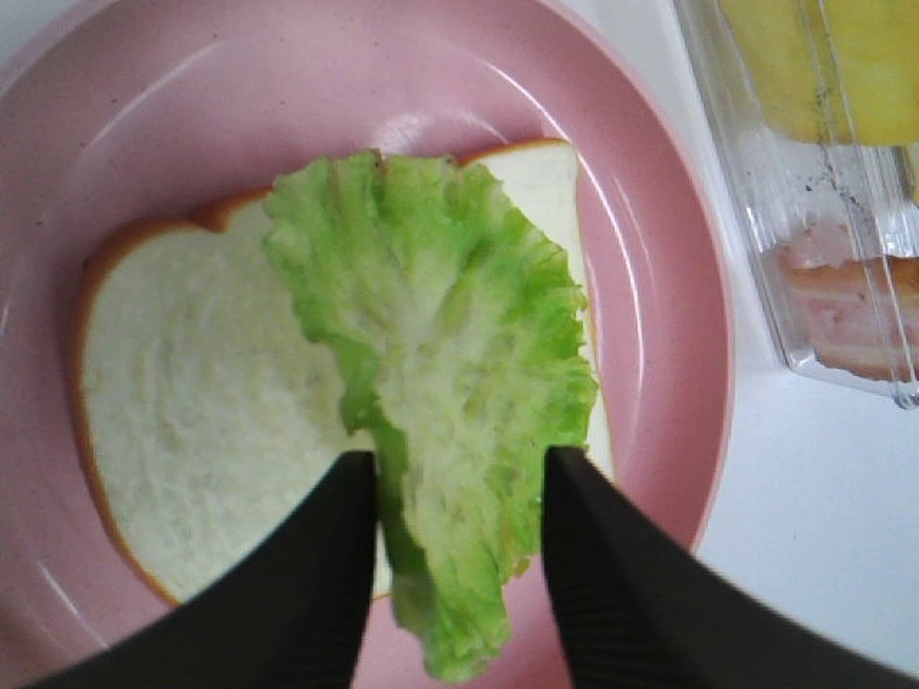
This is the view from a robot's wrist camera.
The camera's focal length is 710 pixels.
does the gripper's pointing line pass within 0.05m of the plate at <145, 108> no
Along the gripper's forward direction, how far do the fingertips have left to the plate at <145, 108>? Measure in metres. Looks like 0.059m.
